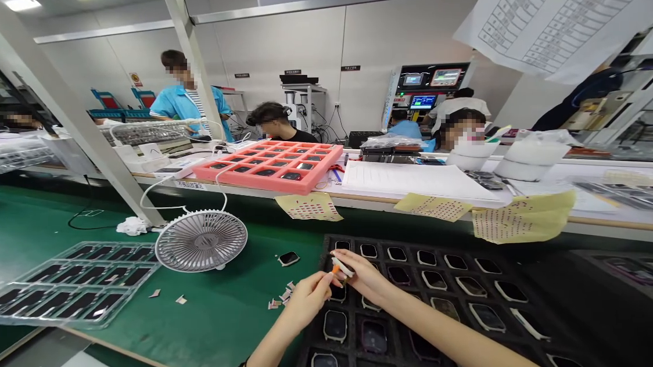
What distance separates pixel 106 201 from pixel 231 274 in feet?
2.598

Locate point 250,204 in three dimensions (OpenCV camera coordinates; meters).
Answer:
(-0.436, 0.161, 1.018)

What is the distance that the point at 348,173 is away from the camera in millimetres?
497

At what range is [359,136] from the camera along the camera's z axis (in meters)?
2.525

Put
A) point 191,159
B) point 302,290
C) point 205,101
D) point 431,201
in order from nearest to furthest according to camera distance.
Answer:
point 302,290 → point 431,201 → point 191,159 → point 205,101

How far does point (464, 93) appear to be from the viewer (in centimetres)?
237.6

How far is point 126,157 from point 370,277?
714 mm

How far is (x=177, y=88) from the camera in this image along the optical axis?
4.177 ft

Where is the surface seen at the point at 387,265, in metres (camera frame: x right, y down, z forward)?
(0.142, 0.258, 0.450)

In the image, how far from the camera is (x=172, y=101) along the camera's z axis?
50.67 inches

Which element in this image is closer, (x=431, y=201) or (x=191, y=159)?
(x=431, y=201)

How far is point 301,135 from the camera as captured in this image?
1291mm

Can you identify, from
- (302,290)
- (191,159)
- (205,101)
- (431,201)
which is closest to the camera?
(302,290)

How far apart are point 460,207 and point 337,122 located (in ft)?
10.969

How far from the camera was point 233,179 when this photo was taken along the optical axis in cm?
40.5

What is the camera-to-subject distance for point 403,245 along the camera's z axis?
1.658ft

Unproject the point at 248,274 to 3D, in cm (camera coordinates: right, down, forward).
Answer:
(-19.1, 29.3, 42.8)

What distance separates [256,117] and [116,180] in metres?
0.822

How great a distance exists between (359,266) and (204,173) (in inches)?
17.41

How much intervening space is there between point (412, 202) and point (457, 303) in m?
0.269

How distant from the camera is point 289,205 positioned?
458mm

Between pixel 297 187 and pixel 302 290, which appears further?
pixel 297 187
